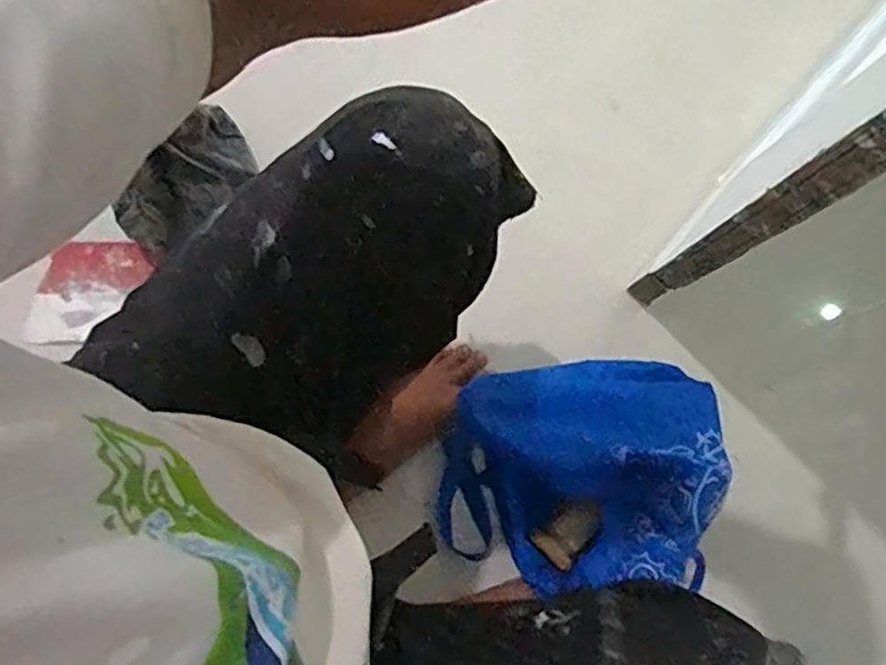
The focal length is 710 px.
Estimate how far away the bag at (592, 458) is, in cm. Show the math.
Edges: (439, 480), (732, 480)
Real size: about 32.3 cm
Size in the image = 732 - 439 = 293 px
Distance = focal length * real size / size in the image = 710 * 32.3 / 293 = 78.3 cm
